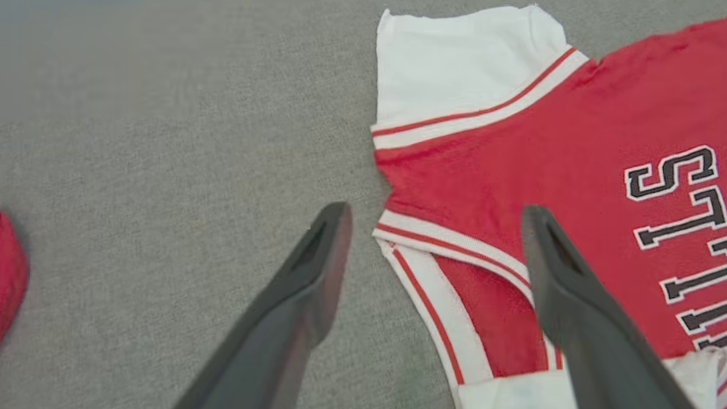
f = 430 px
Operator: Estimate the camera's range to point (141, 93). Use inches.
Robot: 12.5 in
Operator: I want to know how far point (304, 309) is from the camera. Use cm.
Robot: 8.0 cm
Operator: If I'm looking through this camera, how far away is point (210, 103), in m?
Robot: 0.305 m
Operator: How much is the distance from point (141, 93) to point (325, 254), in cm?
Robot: 28.4 cm
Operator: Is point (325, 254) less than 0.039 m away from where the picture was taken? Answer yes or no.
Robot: no
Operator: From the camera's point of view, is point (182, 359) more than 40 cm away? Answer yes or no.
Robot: no
